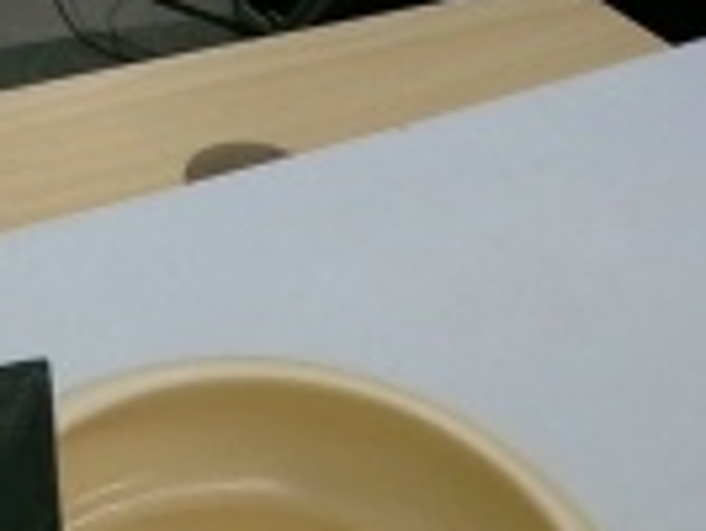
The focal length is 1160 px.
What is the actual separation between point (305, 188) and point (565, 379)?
108mm

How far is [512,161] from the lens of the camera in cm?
42.2

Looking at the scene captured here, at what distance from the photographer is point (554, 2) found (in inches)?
23.22

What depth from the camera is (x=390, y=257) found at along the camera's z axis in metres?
0.363

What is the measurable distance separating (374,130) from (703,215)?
0.426ft

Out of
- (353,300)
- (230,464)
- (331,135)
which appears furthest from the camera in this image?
(331,135)

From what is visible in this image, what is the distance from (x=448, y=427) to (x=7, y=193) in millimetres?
265

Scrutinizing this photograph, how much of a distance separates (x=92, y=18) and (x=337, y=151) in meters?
1.568

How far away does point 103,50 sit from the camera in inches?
70.92

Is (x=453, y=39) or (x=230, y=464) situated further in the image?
(x=453, y=39)

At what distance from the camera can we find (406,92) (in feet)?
1.609

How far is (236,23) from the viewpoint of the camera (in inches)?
74.84

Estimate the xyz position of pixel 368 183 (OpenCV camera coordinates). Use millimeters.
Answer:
(5, -27, 392)

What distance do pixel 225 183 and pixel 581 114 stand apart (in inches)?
6.22

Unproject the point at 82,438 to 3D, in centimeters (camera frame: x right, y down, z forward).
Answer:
(-3.7, 2.3, 15.3)

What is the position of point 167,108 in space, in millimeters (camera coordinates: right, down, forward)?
(-72, -60, 450)

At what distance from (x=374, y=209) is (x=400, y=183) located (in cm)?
1.9

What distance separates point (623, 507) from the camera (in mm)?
299

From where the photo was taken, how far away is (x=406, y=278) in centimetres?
35.6

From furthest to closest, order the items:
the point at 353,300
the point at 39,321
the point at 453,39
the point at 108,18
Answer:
the point at 108,18, the point at 453,39, the point at 353,300, the point at 39,321

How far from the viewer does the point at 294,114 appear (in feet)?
1.517

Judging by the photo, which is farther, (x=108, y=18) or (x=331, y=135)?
(x=108, y=18)

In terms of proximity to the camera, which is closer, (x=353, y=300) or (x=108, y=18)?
(x=353, y=300)
